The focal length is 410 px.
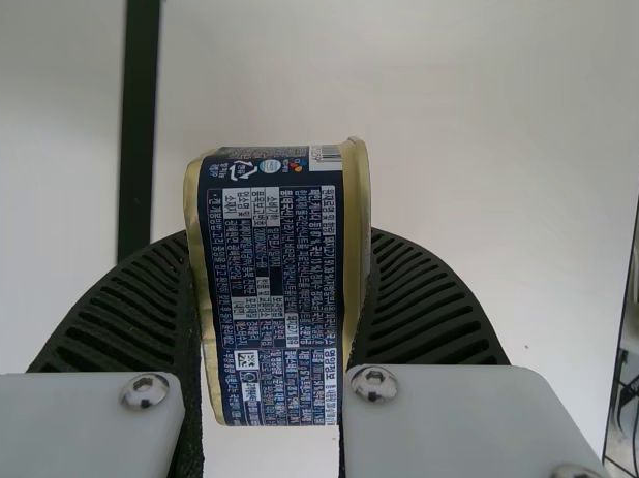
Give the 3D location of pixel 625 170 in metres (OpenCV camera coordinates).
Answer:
(0.203, -0.045, 0.269)

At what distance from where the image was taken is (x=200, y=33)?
0.724 ft

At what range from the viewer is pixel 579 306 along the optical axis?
274 mm

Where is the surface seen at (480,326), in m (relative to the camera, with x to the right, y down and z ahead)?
(0.033, 0.018, 0.083)

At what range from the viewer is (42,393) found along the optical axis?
6.1 cm

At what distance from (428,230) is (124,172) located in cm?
18.0

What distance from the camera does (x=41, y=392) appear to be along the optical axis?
6.2 centimetres

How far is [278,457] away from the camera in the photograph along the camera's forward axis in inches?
10.09

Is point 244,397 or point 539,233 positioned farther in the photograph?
point 539,233

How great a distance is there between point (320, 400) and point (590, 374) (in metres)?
0.257

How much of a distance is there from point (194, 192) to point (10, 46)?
19.1 cm

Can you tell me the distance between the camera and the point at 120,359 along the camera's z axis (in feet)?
0.248

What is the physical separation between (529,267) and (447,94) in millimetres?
124

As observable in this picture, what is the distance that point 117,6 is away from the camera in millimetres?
213

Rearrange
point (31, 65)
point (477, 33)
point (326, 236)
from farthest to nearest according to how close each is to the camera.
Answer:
1. point (477, 33)
2. point (31, 65)
3. point (326, 236)

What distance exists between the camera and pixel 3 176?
0.212m

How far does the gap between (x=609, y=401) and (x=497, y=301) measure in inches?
4.64

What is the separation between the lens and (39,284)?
21.9cm

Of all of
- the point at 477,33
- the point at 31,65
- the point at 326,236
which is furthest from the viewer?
the point at 477,33

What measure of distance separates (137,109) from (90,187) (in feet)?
0.162

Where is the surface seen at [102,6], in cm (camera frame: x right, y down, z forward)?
(-11.5, -12.3, 21.2)

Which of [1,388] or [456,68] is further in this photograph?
[456,68]
